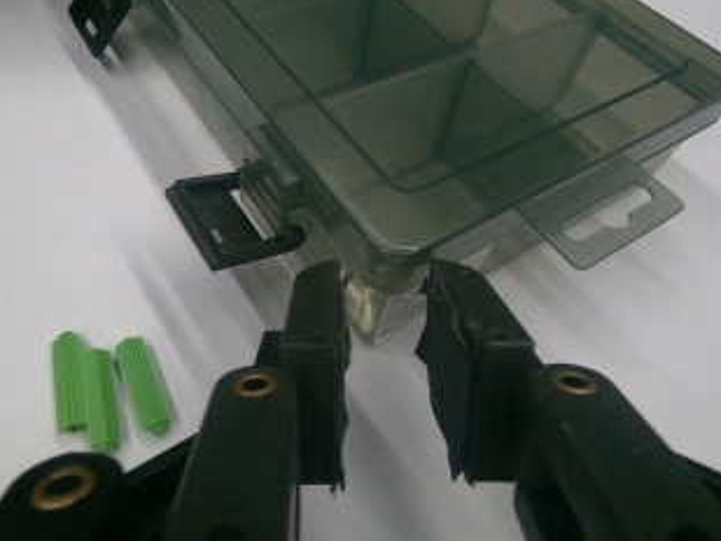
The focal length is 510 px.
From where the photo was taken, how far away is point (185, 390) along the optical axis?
12.7cm

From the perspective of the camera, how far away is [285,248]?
0.397ft

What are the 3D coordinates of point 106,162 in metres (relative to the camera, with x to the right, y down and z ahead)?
(-0.084, -0.036, 0.164)

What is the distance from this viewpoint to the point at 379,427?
12.8 cm

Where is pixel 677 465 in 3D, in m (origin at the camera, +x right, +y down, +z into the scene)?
(0.034, 0.021, 0.055)

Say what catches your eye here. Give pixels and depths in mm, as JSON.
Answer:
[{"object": "box", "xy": [500, 96], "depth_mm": 140}]

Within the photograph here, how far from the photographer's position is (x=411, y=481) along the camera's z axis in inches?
4.81

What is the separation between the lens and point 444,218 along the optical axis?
108 millimetres

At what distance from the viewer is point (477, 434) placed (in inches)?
2.96

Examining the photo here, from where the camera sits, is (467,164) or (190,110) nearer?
(467,164)

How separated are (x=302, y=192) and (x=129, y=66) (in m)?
0.121

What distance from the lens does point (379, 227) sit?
10.4cm

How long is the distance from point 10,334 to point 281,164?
0.085 metres

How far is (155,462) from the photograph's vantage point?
0.064 m

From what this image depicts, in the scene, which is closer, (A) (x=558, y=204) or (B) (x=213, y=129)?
(A) (x=558, y=204)

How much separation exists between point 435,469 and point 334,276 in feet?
0.193

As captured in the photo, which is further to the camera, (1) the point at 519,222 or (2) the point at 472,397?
(1) the point at 519,222

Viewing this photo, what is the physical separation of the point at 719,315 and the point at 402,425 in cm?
11.0
